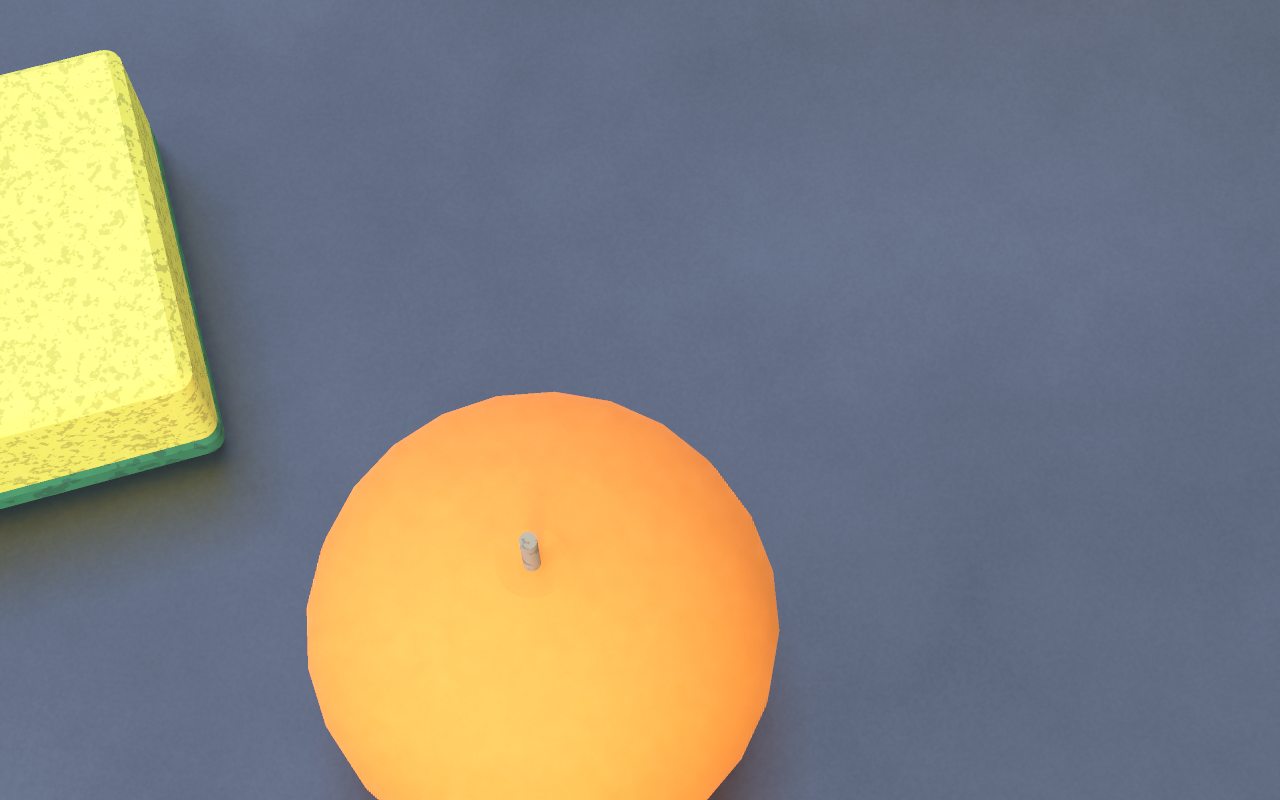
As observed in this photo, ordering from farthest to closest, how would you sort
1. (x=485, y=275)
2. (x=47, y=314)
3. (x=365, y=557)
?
(x=485, y=275) → (x=47, y=314) → (x=365, y=557)

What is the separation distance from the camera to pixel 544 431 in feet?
1.049

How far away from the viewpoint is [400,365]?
1.278ft

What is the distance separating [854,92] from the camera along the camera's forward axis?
409 mm

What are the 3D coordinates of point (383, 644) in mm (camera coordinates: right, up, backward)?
(-36, -34, -309)

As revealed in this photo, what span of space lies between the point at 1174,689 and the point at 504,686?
12.5 cm

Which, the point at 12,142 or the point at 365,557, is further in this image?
the point at 12,142

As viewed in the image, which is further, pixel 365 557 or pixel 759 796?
pixel 759 796

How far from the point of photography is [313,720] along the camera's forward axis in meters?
0.366

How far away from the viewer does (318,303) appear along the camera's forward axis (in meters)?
0.394

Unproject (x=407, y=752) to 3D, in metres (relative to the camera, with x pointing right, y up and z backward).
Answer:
(-0.033, -0.050, -0.311)

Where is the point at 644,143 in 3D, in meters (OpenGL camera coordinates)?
(0.001, 0.047, -0.405)

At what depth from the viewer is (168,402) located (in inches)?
14.12

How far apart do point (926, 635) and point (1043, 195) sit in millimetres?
86

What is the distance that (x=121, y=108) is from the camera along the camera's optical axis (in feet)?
1.224

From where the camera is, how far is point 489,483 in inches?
12.33

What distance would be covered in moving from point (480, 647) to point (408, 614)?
0.012 m

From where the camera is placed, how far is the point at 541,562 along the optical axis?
307 millimetres

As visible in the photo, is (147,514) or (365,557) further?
(147,514)

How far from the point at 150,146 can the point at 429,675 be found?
130 mm

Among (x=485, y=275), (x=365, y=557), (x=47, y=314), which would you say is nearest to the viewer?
(x=365, y=557)

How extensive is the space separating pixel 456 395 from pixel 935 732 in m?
0.101

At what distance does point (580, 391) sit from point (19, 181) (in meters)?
0.101
